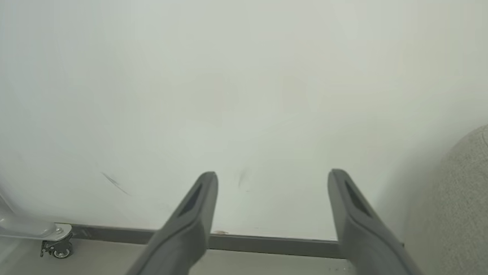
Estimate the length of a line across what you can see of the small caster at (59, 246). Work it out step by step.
Physical span ≈ 6.5 cm
Endpoints: (41, 249), (72, 245)
Apparent span = √((72 − 41)² + (249 − 245)²) = 31 px
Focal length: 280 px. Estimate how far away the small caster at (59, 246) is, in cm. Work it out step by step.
Distance = focal length × physical span ÷ apparent span = 280 × 6.5 ÷ 31 = 58.7 cm
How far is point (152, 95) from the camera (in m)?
0.40
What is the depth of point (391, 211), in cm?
44.1
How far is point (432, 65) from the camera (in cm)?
30.6
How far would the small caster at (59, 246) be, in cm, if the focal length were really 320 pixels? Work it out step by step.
Distance = focal length × physical span ÷ apparent span = 320 × 6.5 ÷ 31 = 67.1 cm
